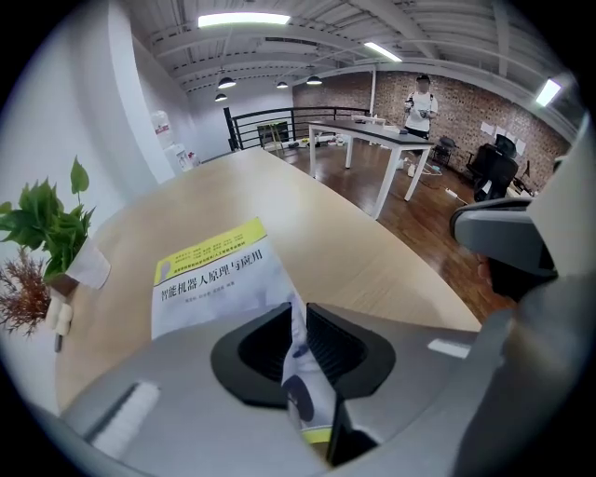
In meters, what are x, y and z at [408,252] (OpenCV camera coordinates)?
(0.162, 0.023, 0.171)

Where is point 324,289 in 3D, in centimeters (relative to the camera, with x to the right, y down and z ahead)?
(3.1, 5.9, 14.7)

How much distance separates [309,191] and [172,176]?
1.638m

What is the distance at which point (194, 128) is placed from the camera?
10.027ft

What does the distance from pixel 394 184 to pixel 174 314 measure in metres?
2.433

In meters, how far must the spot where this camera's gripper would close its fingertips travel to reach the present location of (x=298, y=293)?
0.036

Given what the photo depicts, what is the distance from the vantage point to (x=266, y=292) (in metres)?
0.139

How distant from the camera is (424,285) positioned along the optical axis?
0.444 feet

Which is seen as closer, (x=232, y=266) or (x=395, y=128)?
(x=232, y=266)

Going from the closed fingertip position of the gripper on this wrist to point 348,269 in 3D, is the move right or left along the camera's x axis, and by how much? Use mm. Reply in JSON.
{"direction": "right", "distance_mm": 55}

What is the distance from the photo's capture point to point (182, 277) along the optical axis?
0.152 metres

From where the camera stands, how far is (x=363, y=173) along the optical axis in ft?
6.649

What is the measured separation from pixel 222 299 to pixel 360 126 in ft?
5.459

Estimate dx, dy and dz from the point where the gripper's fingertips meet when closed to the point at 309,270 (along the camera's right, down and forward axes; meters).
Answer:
(0.008, -0.012, 0.055)

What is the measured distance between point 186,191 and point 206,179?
7.7 cm

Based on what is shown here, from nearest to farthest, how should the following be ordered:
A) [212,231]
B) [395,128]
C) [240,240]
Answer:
1. [240,240]
2. [212,231]
3. [395,128]

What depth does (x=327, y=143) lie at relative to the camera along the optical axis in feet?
10.641

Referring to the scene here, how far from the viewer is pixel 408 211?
4.444 ft

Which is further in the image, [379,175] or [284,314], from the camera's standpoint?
[379,175]

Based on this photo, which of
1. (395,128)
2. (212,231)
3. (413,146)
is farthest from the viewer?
(395,128)

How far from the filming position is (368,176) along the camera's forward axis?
1956mm

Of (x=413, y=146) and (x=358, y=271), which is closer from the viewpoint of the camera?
(x=358, y=271)

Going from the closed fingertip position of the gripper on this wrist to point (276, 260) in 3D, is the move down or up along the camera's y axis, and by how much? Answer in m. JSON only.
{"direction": "up", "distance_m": 0.024}

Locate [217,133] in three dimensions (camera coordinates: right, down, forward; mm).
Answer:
(-2535, -3291, 3568)

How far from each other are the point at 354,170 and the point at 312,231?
2.369 metres

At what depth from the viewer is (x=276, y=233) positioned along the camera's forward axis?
21.0cm

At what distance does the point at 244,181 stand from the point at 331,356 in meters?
0.391
